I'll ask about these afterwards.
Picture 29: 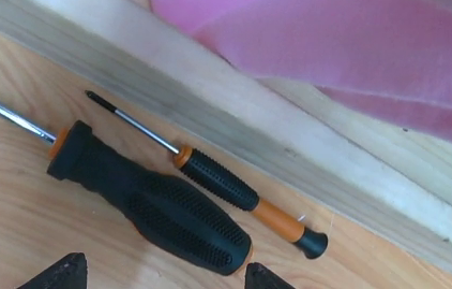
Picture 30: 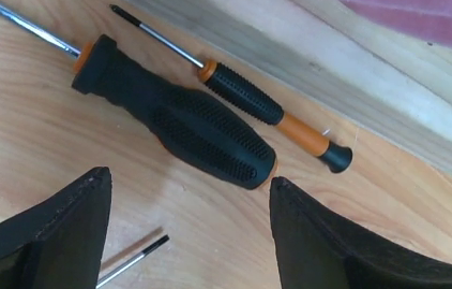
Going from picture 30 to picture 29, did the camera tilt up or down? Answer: Up.
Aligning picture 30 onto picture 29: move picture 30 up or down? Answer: Down.
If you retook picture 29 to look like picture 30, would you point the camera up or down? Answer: Down.
